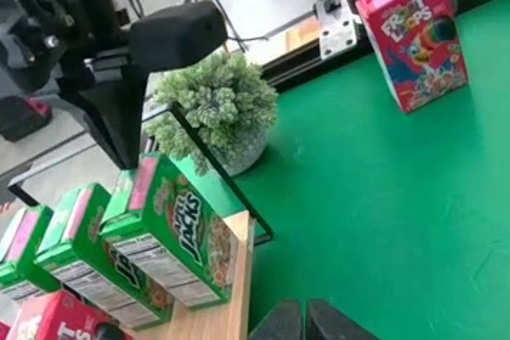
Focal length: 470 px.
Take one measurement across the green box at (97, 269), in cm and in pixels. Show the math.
Physical span ≈ 12.6 cm
Opposite edges: (57, 203), (134, 328)
Span in pixels = √((134 − 57)² + (328 − 203)²) = 147 px
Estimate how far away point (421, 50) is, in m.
0.443
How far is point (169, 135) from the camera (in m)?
0.521
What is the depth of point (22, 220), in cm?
40.3
